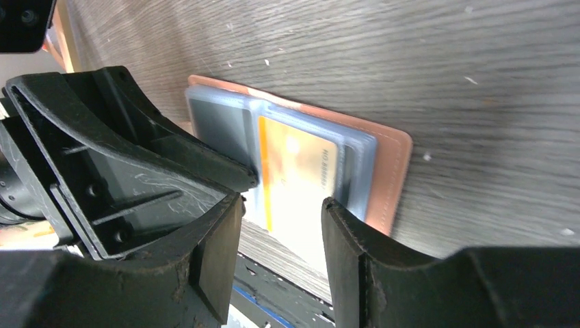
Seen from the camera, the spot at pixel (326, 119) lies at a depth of fifteen centimetres.
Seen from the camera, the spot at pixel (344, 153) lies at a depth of fourteen centimetres.
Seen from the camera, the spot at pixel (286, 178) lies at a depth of seventeen centimetres.
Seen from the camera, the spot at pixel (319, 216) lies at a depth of seventeen centimetres.
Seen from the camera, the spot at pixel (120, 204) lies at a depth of sixteen centimetres.
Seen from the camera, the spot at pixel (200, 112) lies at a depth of twenty-one centimetres.
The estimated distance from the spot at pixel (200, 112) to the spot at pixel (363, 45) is thirteen centimetres.
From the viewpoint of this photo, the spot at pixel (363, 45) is twelve centimetres away.
